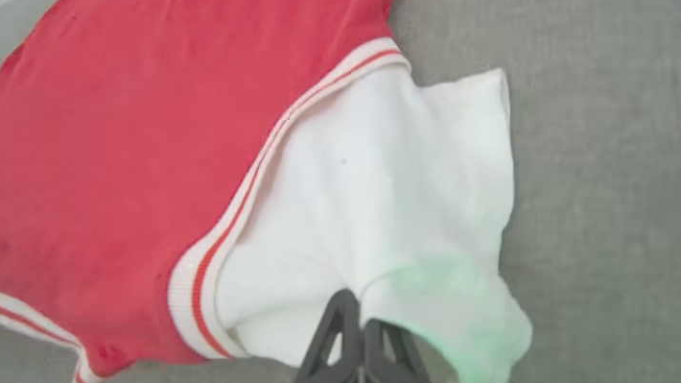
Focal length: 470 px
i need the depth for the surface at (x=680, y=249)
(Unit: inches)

About 6.2 in.

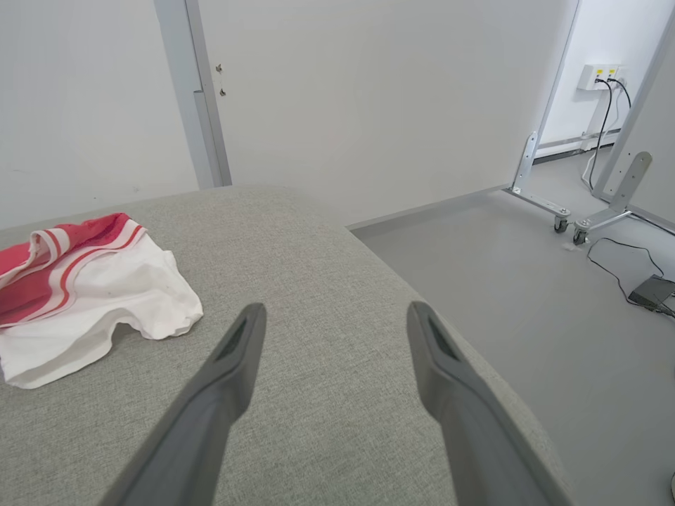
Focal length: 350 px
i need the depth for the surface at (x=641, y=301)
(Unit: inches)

About 35.8 in.

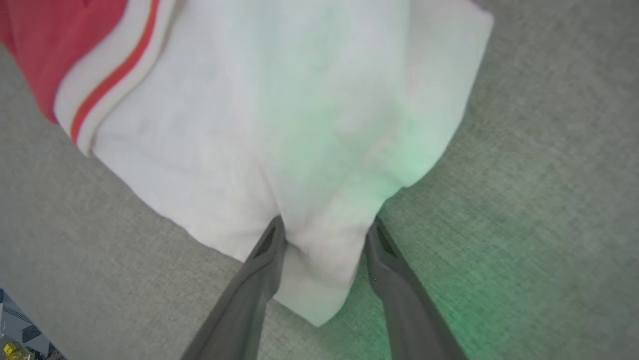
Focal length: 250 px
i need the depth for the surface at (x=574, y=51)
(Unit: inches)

About 3.2 in.

